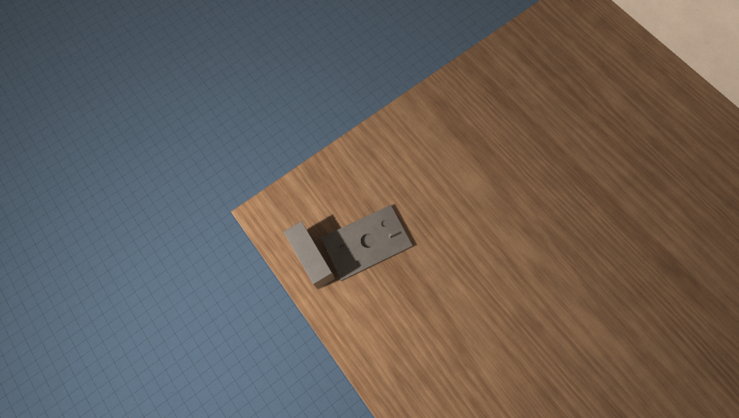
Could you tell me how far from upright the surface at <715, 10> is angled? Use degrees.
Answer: 0
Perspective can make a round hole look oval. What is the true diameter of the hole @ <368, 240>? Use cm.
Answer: 3
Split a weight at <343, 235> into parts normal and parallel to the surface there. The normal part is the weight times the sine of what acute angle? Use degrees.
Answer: 90
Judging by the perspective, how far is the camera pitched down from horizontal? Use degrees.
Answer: 71
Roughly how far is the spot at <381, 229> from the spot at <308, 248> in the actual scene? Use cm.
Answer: 16
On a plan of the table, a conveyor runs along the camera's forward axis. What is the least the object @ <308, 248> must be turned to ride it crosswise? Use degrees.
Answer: 59
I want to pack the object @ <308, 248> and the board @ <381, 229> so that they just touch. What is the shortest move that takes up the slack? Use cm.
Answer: 1
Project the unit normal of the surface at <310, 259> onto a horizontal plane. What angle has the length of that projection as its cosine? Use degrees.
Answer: 90
